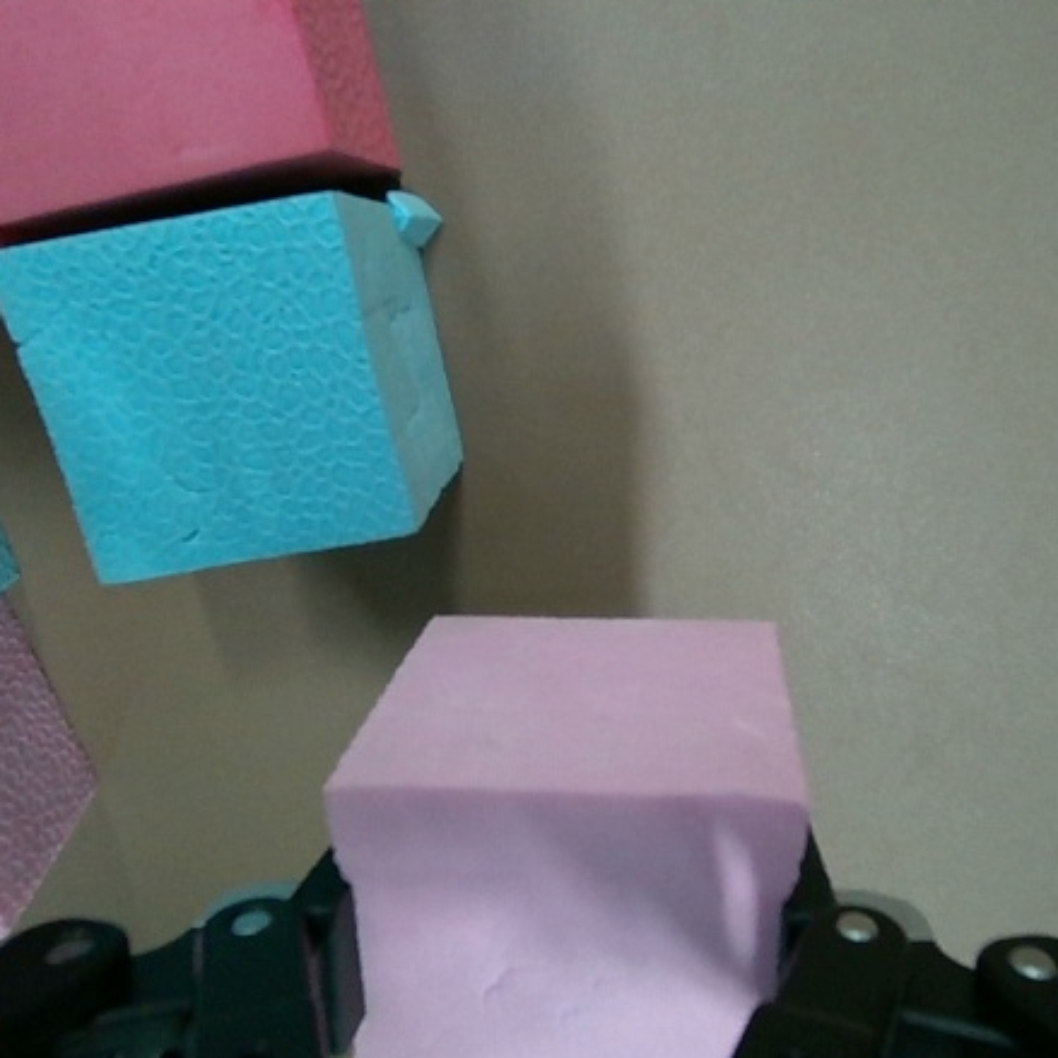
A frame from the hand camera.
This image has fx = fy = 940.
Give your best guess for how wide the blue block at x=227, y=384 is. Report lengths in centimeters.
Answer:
7.5 cm wide.
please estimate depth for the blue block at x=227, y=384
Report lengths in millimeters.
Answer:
About 156 mm from the camera.
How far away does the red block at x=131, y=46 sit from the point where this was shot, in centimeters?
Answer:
14.2 cm, roughly.
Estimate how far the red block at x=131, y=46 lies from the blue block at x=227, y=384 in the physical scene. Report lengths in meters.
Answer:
I'd say 0.053 m.
